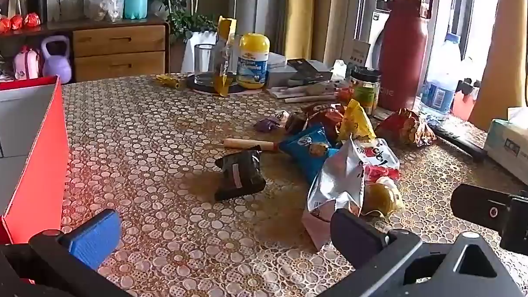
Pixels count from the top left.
Discarding the one that sits higher in the picture, which of the yellow-lidded canister or the blue packet at pixel [310, 147] is kept? Answer: The blue packet
Would `dist(the yellow-lidded canister) < dist(the blue packet at pixel [310, 147])` evaluate to true, with dist measured from the camera? Answer: No
With depth measured from the camera, does `depth(the yellow-lidded canister) > depth(the dark packet at pixel [242, 178])` hold? Answer: Yes
